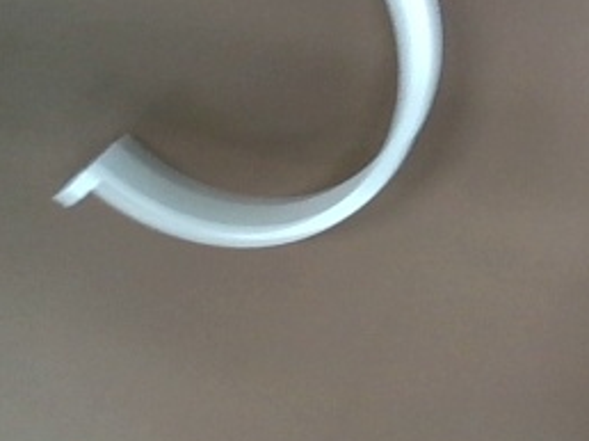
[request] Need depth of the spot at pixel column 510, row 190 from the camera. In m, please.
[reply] around 0.343 m
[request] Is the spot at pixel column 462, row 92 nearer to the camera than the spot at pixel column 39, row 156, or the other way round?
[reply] the spot at pixel column 462, row 92
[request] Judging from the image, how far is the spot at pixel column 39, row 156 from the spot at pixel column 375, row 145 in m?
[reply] around 0.150 m
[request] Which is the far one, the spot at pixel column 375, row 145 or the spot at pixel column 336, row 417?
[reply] the spot at pixel column 336, row 417
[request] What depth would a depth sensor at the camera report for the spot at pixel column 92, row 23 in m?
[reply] around 0.367 m
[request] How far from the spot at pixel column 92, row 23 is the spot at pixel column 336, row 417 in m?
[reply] around 0.205 m
